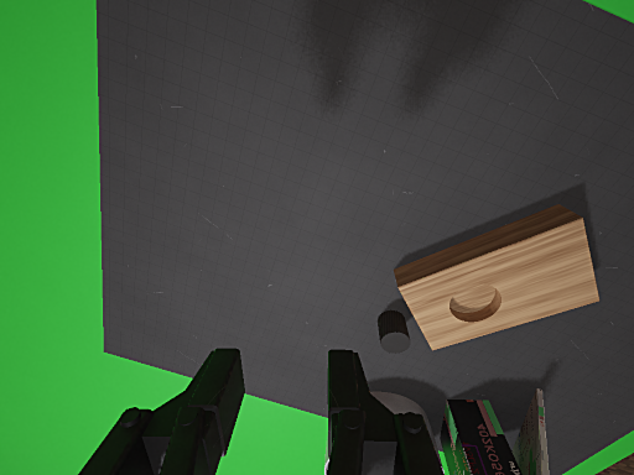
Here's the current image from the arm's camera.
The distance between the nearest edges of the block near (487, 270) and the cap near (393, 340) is 1 cm.
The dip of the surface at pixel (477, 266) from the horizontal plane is 1°.
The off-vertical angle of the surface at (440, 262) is 0°.
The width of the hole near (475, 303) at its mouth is 3 cm.
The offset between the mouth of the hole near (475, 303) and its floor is 1 cm.
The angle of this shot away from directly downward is 28°.
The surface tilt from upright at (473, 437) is 0°.
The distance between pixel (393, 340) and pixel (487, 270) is 8 cm.
